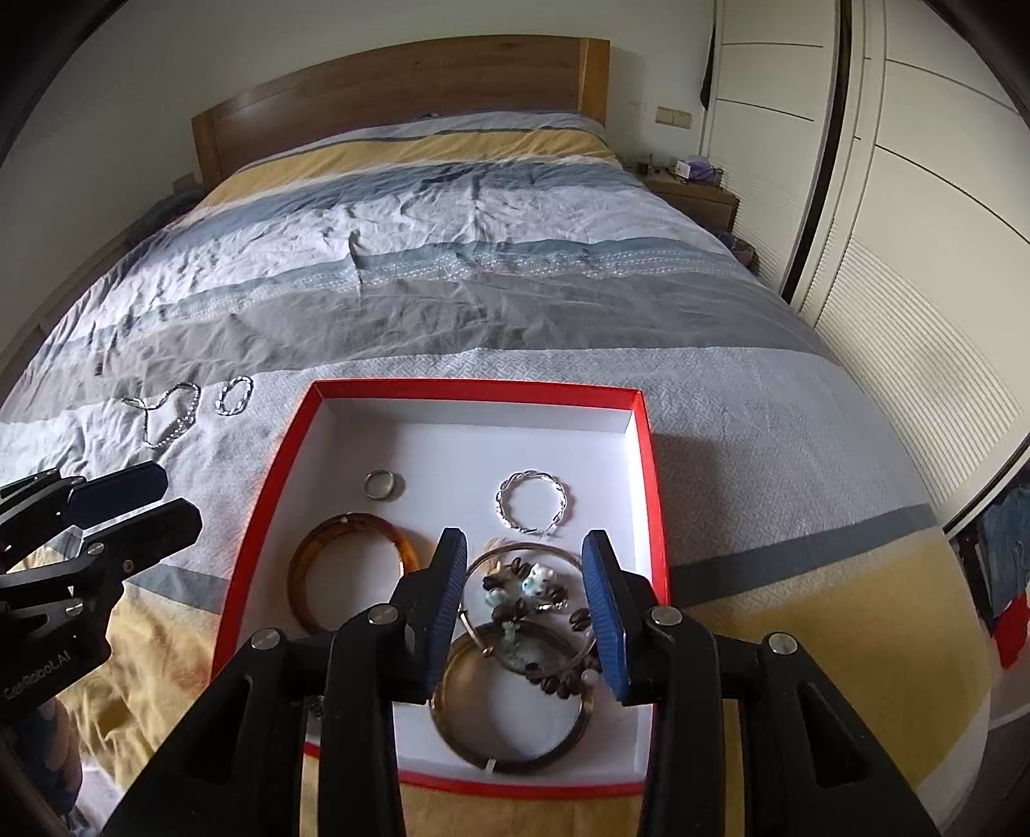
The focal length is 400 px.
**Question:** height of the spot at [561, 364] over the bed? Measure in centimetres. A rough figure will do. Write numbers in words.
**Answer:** Zero centimetres

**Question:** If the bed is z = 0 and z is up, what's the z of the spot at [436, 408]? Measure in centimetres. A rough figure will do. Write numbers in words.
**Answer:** Two centimetres

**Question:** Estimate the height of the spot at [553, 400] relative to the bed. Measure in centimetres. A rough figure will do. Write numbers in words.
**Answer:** Three centimetres

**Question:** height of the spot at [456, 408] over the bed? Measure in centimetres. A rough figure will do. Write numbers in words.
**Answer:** Two centimetres

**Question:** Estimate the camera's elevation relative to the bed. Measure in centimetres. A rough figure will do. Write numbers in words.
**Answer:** Nineteen centimetres

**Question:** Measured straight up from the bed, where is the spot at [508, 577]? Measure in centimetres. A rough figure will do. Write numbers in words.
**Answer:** Zero centimetres

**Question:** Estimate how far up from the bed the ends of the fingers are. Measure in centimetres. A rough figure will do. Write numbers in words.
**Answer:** Six centimetres

